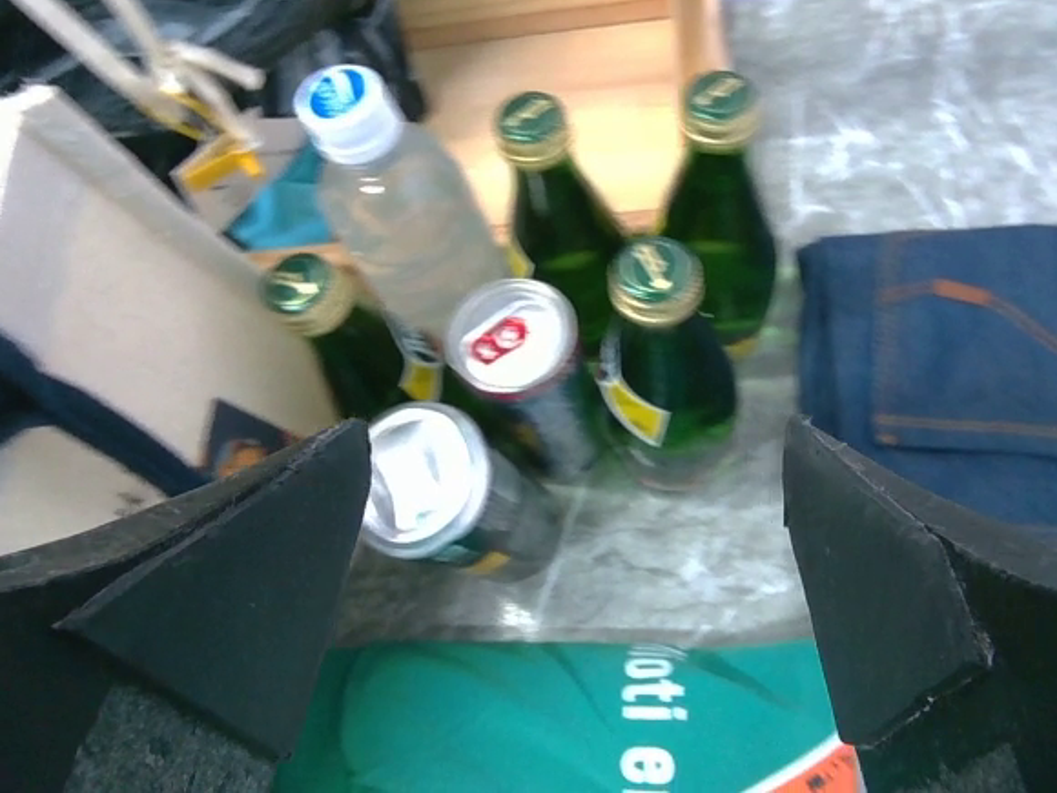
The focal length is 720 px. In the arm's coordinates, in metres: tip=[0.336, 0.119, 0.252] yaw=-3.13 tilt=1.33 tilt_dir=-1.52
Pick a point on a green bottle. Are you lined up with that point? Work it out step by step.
Green bottle: pixel (666, 369)
Where the gripper would land if lowered vertically: (658, 595)
Offset right in the picture ≈ 0.015 m
Offset up in the picture ≈ 0.066 m
Picture right, in the arm's axes = (cos(yaw), sin(yaw)) = (cos(-3.13), sin(-3.13)) = (-1.000, -0.012)
Picture up, in the arm's axes = (-sin(yaw), cos(yaw)) = (0.012, -1.000)
Move = offset right × picture right + offset up × picture up = 0.015 × (-1.000, -0.012) + 0.066 × (0.012, -1.000) = (-0.014, -0.066) m
Target = tip + move = (0.336, 0.119) + (-0.014, -0.066) = (0.322, 0.053) m
Length of the move = √((-0.014)² + (-0.066)²) = 0.067 m
Lined up (within 0.02 m)? 0.067 ≥ 0.02, so no
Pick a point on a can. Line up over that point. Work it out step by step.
Can: pixel (513, 338)
Where the gripper would land if lowered vertically: (658, 595)
Offset right in the picture ≈ -0.046 m
Offset up in the picture ≈ 0.084 m
Picture right, in the arm's axes = (cos(yaw), sin(yaw)) = (cos(-3.13), sin(-3.13)) = (-1.000, -0.012)
Picture up, in the arm's axes = (-sin(yaw), cos(yaw)) = (0.012, -1.000)
Move = offset right × picture right + offset up × picture up = -0.046 × (-1.000, -0.012) + 0.084 × (0.012, -1.000) = (0.047, -0.083) m
Target = tip + move = (0.336, 0.119) + (0.047, -0.083) = (0.383, 0.036) m
Length of the move = √(0.047² + (-0.083)²) = 0.095 m
Lined up before the move (within 0.02 m)? 0.095 ≥ 0.02, so no
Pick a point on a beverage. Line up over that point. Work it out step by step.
Beverage: pixel (565, 236)
Where the gripper would land if lowered vertically: (658, 595)
Offset right in the picture ≈ -0.026 m
Offset up in the picture ≈ 0.134 m
Picture right, in the arm's axes = (cos(yaw), sin(yaw)) = (cos(-3.13), sin(-3.13)) = (-1.000, -0.012)
Picture up, in the arm's axes = (-sin(yaw), cos(yaw)) = (0.012, -1.000)
Move = offset right × picture right + offset up × picture up = -0.026 × (-1.000, -0.012) + 0.134 × (0.012, -1.000) = (0.028, -0.134) m
Target = tip + move = (0.336, 0.119) + (0.028, -0.134) = (0.364, -0.015) m
Length of the move = √(0.028² + (-0.134)²) = 0.137 m
Lined up before the move (within 0.02 m)? 0.137 ≥ 0.02, so no
